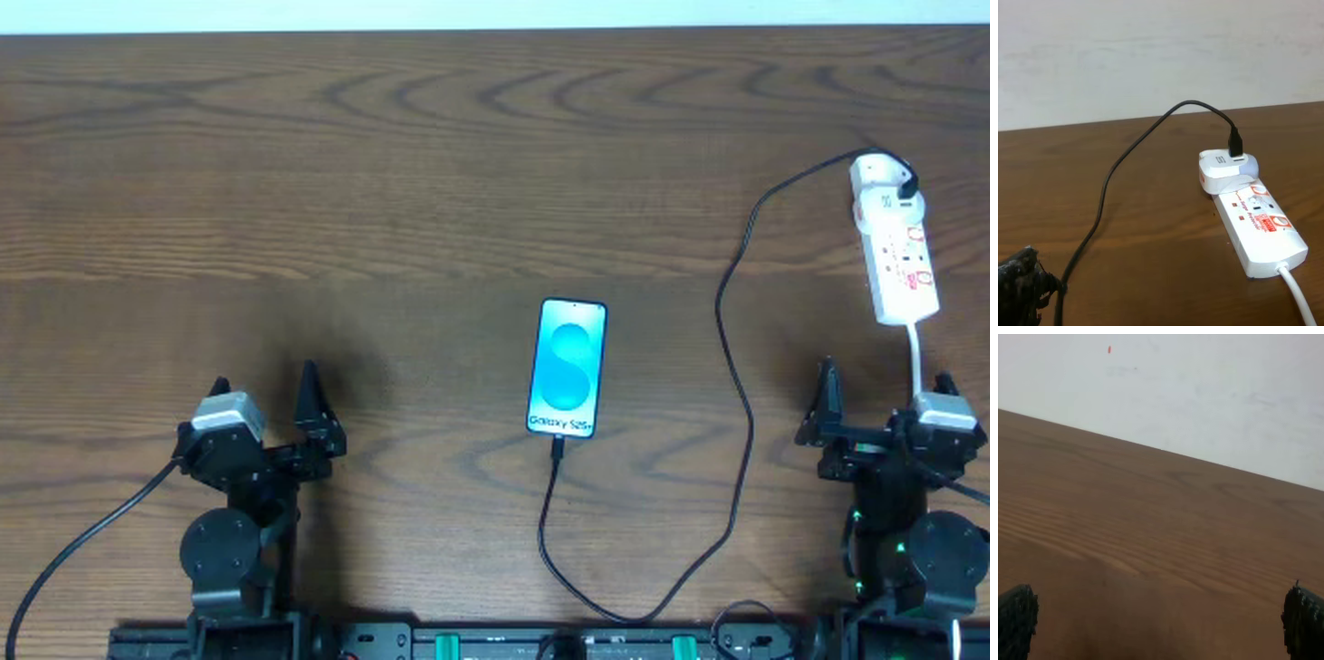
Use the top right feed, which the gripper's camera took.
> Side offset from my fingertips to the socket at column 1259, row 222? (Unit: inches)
Right 3.3in.
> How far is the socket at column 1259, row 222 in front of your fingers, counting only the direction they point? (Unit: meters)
~0.181m.
